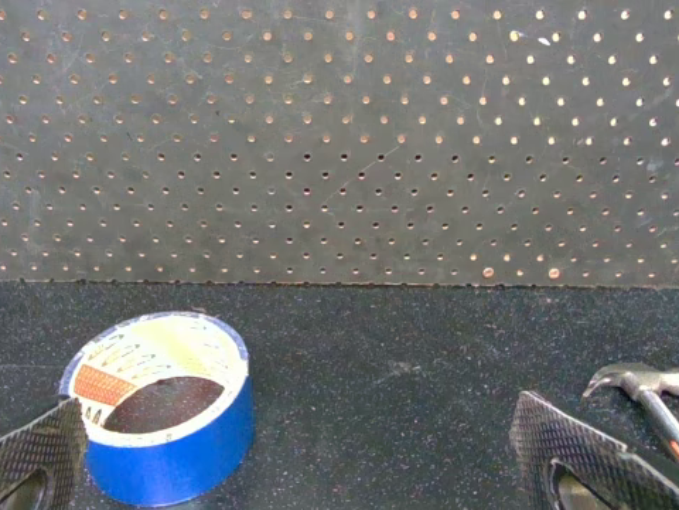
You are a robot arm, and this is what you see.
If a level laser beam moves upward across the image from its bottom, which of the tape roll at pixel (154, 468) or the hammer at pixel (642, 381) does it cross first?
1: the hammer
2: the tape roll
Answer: 2
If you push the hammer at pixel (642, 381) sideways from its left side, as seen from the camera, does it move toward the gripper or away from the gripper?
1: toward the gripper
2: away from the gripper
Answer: 2
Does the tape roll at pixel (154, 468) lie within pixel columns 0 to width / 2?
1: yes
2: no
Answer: 1
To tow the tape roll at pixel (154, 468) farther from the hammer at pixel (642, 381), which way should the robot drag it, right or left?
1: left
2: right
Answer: 1
